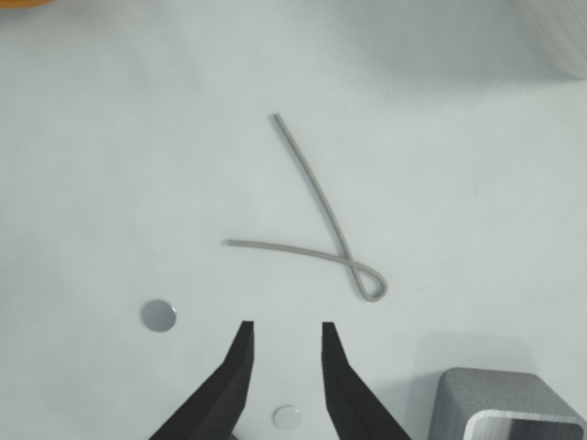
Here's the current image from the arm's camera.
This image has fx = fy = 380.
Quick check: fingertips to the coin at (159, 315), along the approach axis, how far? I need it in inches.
4.9
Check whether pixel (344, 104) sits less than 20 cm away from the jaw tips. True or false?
True
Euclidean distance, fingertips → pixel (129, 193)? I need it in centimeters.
16.8
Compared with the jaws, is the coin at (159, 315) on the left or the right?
left
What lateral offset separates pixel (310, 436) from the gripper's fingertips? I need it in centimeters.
right: 1.3
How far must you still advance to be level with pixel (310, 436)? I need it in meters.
0.125
